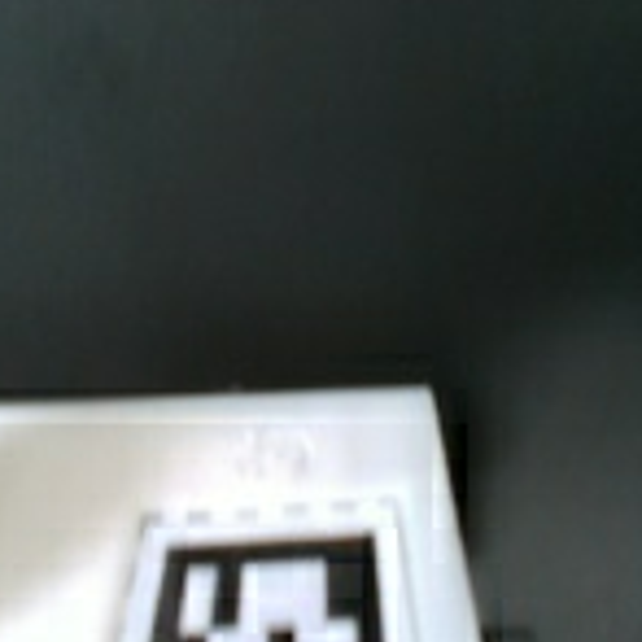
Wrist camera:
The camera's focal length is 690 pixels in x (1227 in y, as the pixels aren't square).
Q: If you measured straight from the spot at [146, 176] to the spot at [504, 281] with a ruler, what would you get? Round it. Reply in plain English.
A: A string stretched from the spot at [146, 176] to the spot at [504, 281] would measure 2 inches.
Q: What's the range from the camera to the spot at [425, 321]? Round it. Reply in plain English.
A: Along the camera's viewing axis, the spot at [425, 321] is 4 inches out.
Q: More than 2.5 inches between the camera and the spot at [355, 312]? Return a boolean.
A: true
